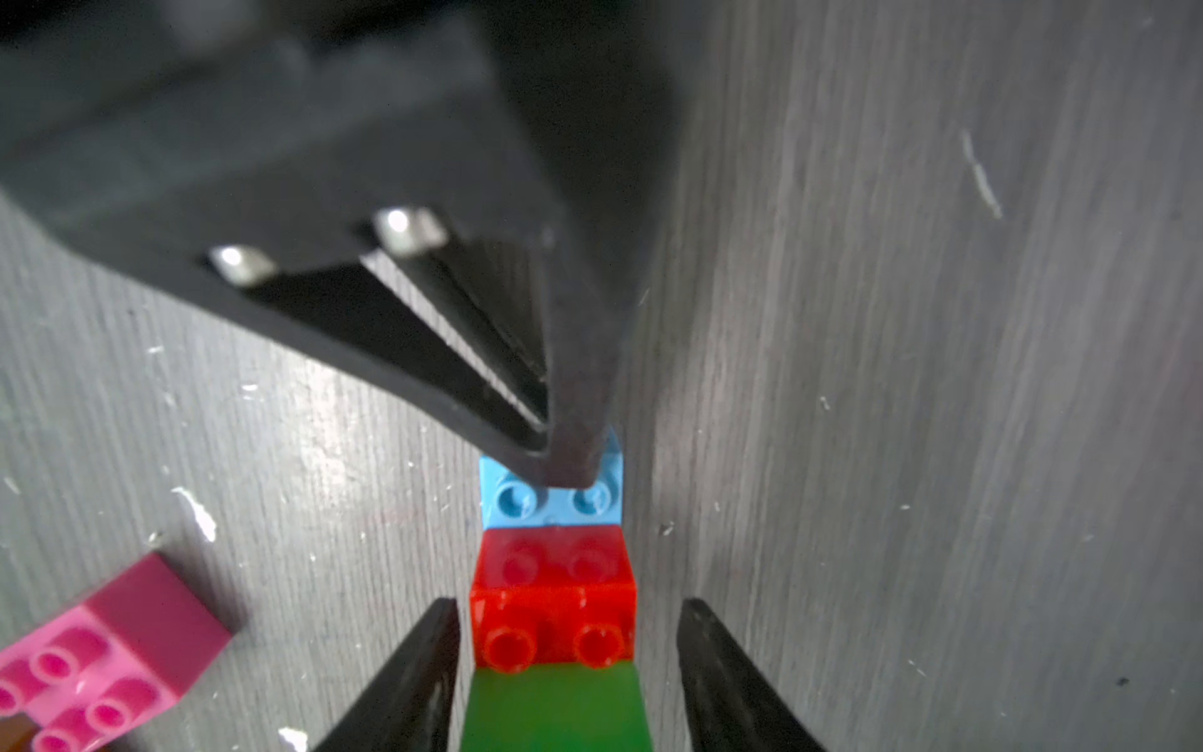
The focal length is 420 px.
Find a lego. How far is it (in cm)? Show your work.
Pixel: (553, 593)
Edge pixels: (470, 601), (636, 596)
Apparent size = sqrt((636 - 470)^2 + (601 - 596)^2) = 166 px
Physical size ≈ 3.0 cm
Depth = focal length * physical size / apparent size = 420 * 3.0 / 166 = 7.6 cm
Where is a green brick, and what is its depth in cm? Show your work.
Pixel: (561, 706)
Edge pixels: (467, 707), (643, 707)
Apparent size = 643 - 467 = 176 px
Physical size ≈ 3.0 cm
Depth = focal length * physical size / apparent size = 420 * 3.0 / 176 = 7.2 cm
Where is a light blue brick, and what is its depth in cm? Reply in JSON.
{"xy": [515, 505], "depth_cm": 8.9}
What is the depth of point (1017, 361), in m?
0.11
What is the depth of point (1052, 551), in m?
0.13
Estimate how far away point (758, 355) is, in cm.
10.8
